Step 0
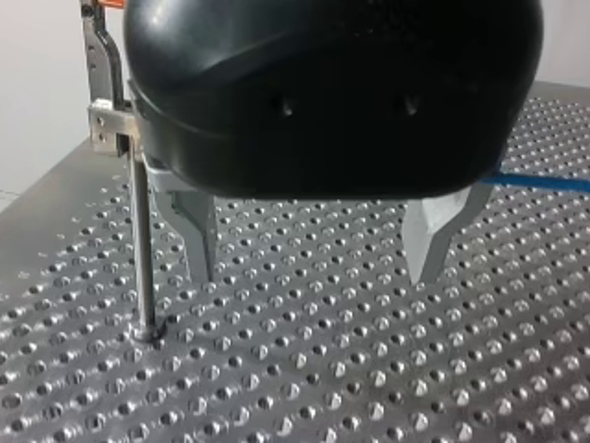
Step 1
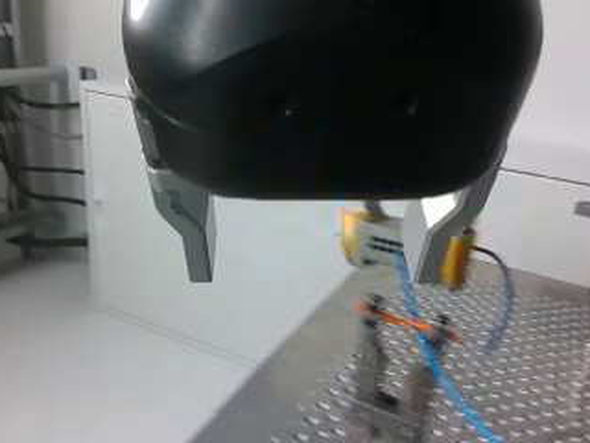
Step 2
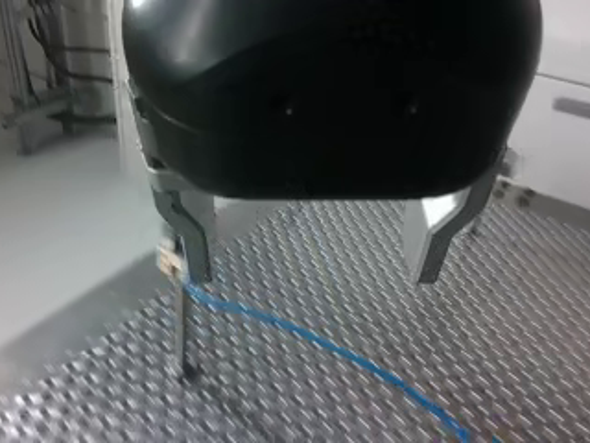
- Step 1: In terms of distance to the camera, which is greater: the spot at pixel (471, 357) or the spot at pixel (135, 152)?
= spot at pixel (135, 152)
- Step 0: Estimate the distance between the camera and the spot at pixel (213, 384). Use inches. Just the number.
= 10.5
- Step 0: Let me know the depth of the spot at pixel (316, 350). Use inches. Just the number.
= 11.6
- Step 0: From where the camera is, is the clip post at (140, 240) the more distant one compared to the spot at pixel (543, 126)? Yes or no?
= No
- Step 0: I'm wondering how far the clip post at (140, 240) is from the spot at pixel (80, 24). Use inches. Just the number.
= 44.6
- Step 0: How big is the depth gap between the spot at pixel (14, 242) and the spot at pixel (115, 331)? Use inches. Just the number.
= 2.1
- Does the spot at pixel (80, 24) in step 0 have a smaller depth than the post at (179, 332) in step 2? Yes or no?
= No
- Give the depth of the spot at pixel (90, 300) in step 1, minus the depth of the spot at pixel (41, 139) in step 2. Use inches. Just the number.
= -13.8
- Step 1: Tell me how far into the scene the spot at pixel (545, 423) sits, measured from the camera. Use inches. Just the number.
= 17.1
